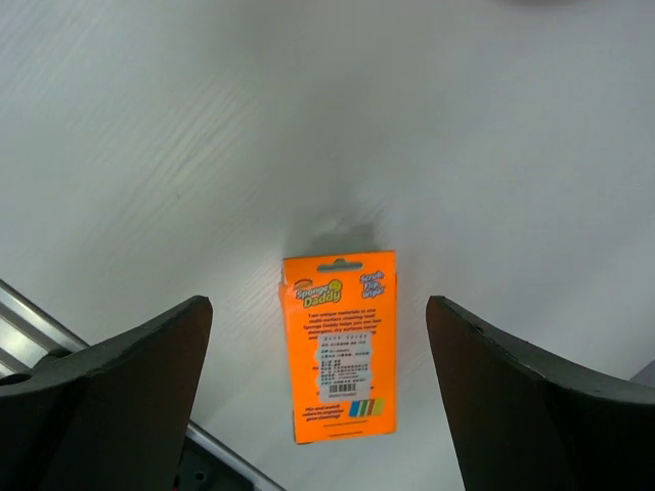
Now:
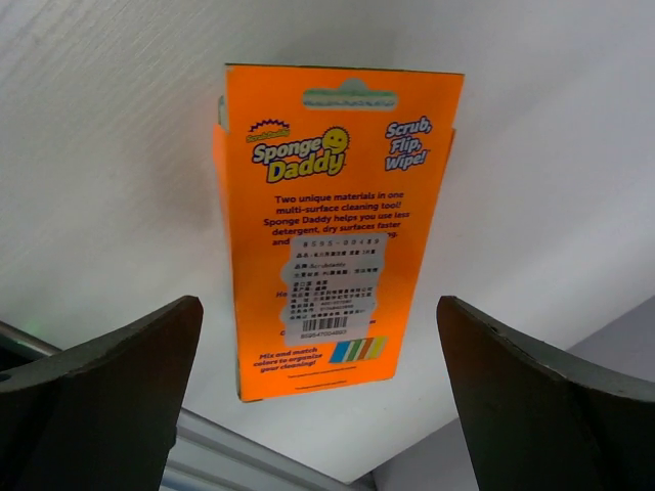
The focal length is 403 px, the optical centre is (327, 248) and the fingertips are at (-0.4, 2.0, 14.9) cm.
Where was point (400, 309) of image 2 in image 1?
[388, 379]
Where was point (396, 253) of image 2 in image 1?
[378, 343]
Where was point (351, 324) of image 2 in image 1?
[359, 389]
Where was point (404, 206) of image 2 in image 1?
[377, 316]
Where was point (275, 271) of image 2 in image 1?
[311, 354]
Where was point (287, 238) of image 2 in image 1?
[316, 335]
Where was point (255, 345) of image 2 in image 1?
[302, 401]
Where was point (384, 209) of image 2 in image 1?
[366, 318]
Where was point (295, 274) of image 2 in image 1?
[321, 356]
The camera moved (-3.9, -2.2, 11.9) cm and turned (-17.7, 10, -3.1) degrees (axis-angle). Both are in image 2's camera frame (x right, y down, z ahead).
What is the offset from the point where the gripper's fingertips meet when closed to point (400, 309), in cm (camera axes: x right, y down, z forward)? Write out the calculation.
In image 1: (388, 379)
Lens distortion: small
Corrected for the turn = (388, 379) rotated by (17.7, -10, 3.1) degrees = (312, 250)
Shift in x = 312 − 400 = -88 px
Pixels from centre = 312 − 327 = -15 px
Depth = (focal length × move right − pixels from centre × move ahead) ÷ shift = (403 × (-3.9) − (-15) × 11.9) ÷ (-88) = (-1571.7 − (-178.5)) ÷ (-88) = -1393.2 ÷ (-88) = 15.8 cm
Right of the camera = (x − centre x) × depth ÷ focal length = (400 − 327) × 15.8 ÷ 403 = 2.9 cm
Down from the camera = (y − centre y) × depth ÷ focal length = (309 − 248) × 15.8 ÷ 403 = 2.4 cm
Offset = (right, down, depth) − fingertips = (2.9, 2.4, 15.8) − (-0.4, 2.0, 14.9) = (3.3, 0.4, 0.9) cm
Between the fingers? maybe
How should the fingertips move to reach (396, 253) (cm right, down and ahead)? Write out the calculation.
In image 1: (378, 343)
Lens distortion: small
Corrected for the turn = (378, 343) rotated by (17.7, -10, 3.1) degrees = (305, 217)
Shift in x = 305 − 396 = -91 px
Pixels from centre = 305 − 327 = -22 px
Depth = (focal length × move right − pixels from centre × move ahead) ÷ shift = (403 × (-3.9) − (-22) × 11.9) ÷ (-91) = (-1571.7 − (-261.8)) ÷ (-91) = -1309.9 ÷ (-91) = 14.4 cm
Right of the camera = (x − centre x) × depth ÷ focal length = (396 − 327) × 14.4 ÷ 403 = 2.5 cm
Down from the camera = (y − centre y) × depth ÷ focal length = (253 − 248) × 14.4 ÷ 403 = 0.2 cm
Offset = (right, down, depth) − fingertips = (2.5, 0.2, 14.4) − (-0.4, 2.0, 14.9) = (2.9, -1.8, -0.5) cm
Between the fingers? maybe
